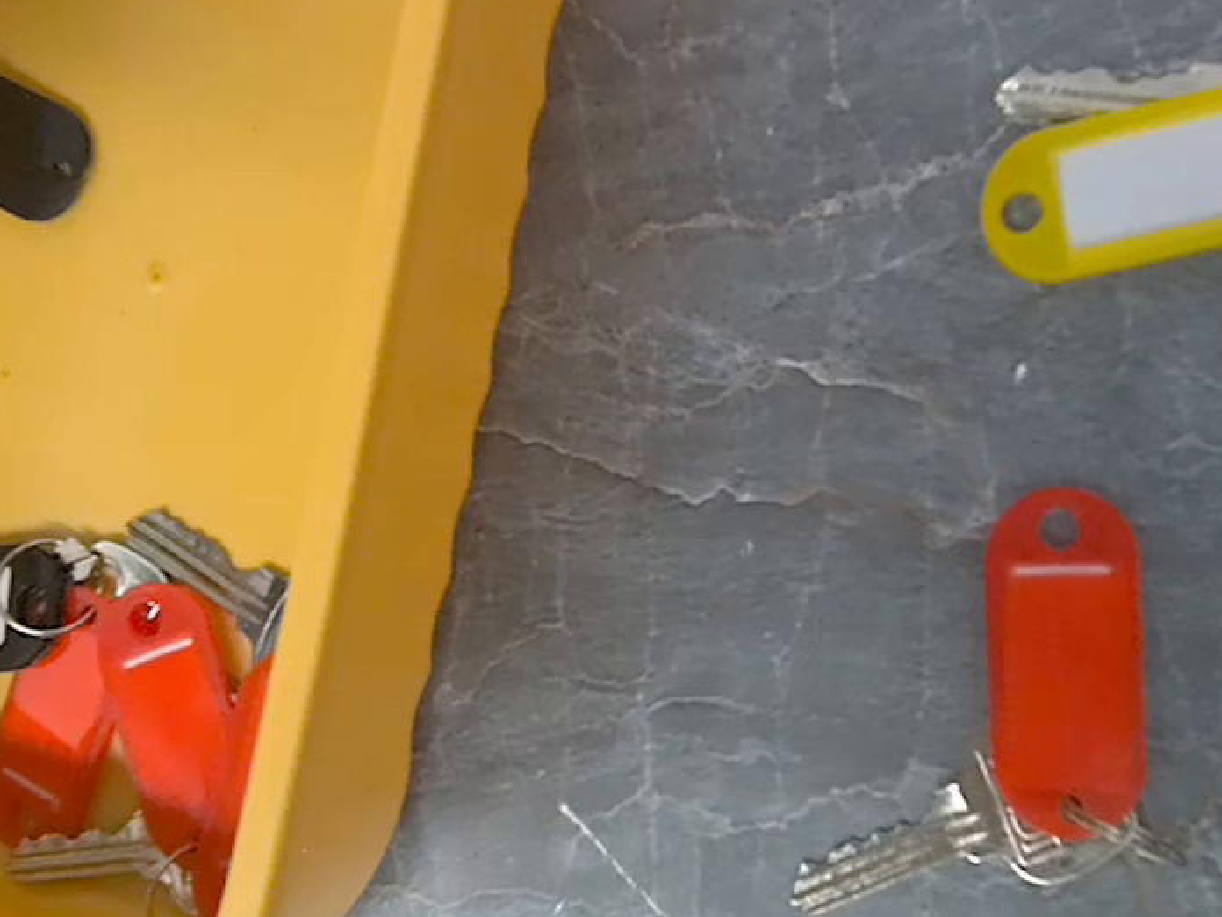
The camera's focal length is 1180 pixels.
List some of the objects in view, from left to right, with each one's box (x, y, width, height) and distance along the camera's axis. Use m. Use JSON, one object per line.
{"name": "red key tag", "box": [97, 585, 137, 304], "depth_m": 0.212}
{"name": "silver metal key", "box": [123, 508, 167, 149], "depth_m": 0.213}
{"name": "silver metal key", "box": [792, 780, 212, 137], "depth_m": 0.183}
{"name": "red key tag", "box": [987, 487, 160, 354], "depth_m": 0.177}

